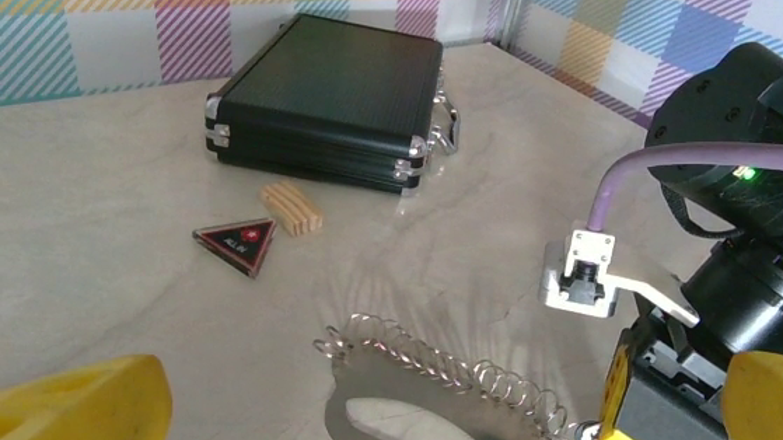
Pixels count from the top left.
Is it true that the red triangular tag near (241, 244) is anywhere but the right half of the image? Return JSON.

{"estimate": "yes"}

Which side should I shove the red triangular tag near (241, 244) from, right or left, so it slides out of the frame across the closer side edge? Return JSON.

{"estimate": "right"}

